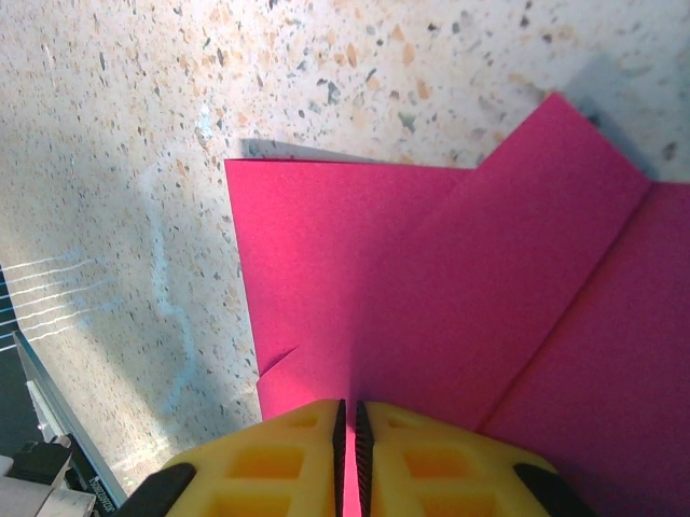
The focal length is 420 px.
Input: Distance of point (637, 409) from the lens?
A: 36 mm
B: 55 mm
C: 23 mm
D: 86 mm
Output: B: 55 mm
Input: Say how far point (316, 231) is from point (107, 353).
A: 302 mm
B: 210 mm
Output: B: 210 mm
Input: Distance of point (261, 382) relative to point (464, 255)?
A: 77 mm
B: 47 mm
Output: A: 77 mm
Input: What is the direct line distance between point (129, 480) and point (363, 164)?
A: 636 mm
B: 450 mm
C: 319 mm
Output: C: 319 mm
Input: Given point (261, 382) and point (464, 255), return the one closer to the camera.
A: point (261, 382)
B: point (464, 255)
Output: B: point (464, 255)
